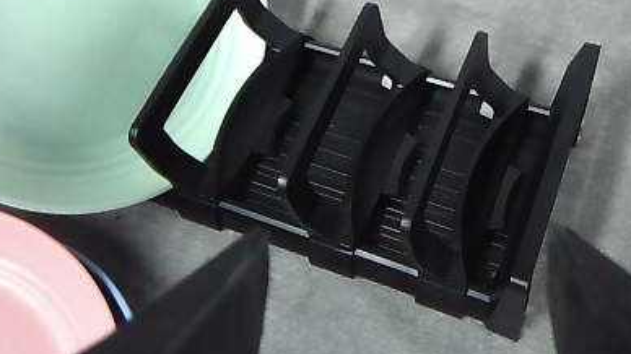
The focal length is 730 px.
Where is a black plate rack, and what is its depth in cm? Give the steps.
Pixel: (435, 163)
Opposite edges: (162, 76), (556, 192)
Size in the image = sqrt((556 - 162)^2 + (192 - 76)^2) = 411 px
Actual size: about 18.5 cm
Distance = focal length * actual size / size in the image = 730 * 18.5 / 411 = 32.9 cm
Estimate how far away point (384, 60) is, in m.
0.381
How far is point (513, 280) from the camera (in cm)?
29.3
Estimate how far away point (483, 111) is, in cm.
38.6
